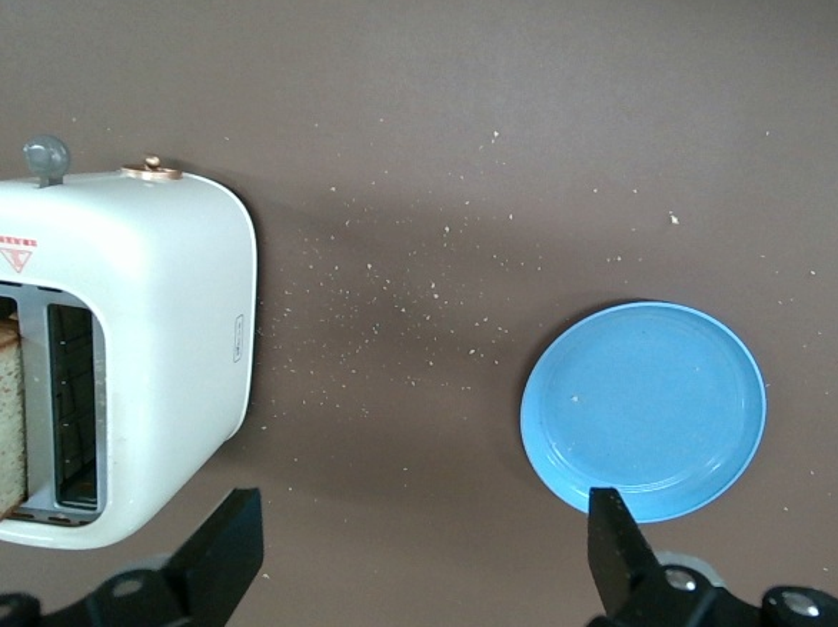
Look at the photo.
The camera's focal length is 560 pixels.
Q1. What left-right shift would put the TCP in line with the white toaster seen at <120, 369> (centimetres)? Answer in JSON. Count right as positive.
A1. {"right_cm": -17.8}

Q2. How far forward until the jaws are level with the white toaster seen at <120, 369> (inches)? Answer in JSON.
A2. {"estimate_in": 5.5}

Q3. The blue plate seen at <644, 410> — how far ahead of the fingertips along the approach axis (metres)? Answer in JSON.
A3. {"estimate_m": 0.299}

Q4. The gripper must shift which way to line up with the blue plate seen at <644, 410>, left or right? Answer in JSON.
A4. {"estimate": "right"}

